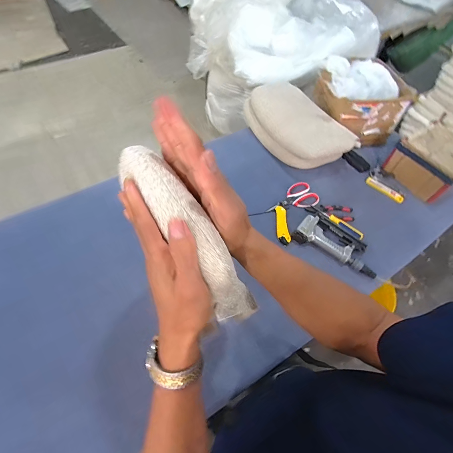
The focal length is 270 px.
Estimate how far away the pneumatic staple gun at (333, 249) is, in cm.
81.6
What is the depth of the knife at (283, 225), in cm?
84.3
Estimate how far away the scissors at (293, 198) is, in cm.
90.3
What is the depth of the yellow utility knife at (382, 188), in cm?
95.1
